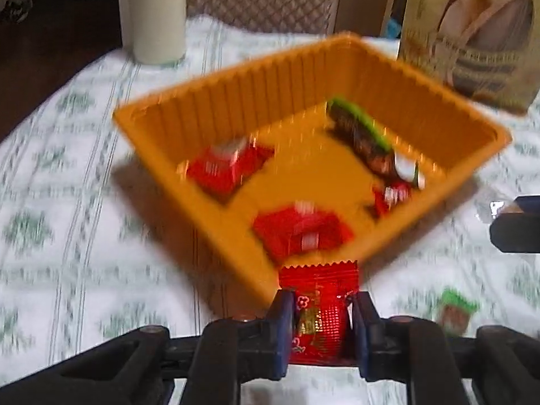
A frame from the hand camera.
With the gripper camera view in mind, would the red-wrapped snack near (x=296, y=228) be narrower than 2 cm?
A: Yes B: No
B
Toward the orange tray near (x=274, y=98), does the red-wrapped snack need to move up or down in the image?
A: up B: down
A
